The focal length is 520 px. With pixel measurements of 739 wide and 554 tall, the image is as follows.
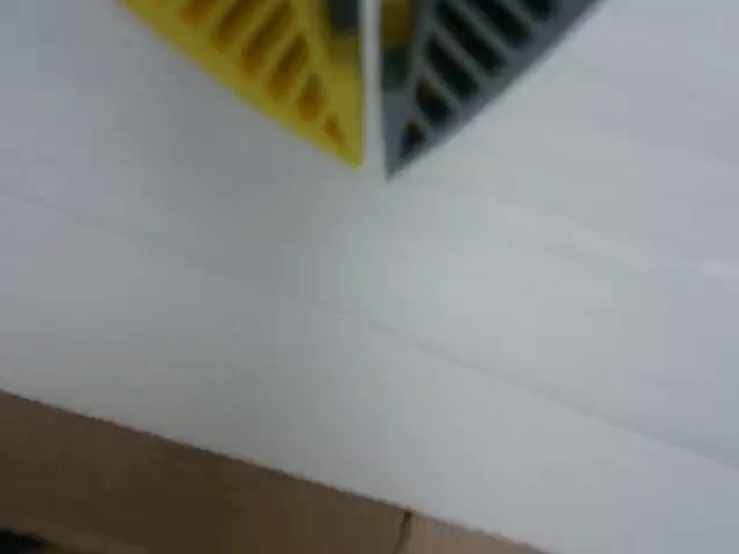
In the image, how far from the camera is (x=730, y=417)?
258 mm

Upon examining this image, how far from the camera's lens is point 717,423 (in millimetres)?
257

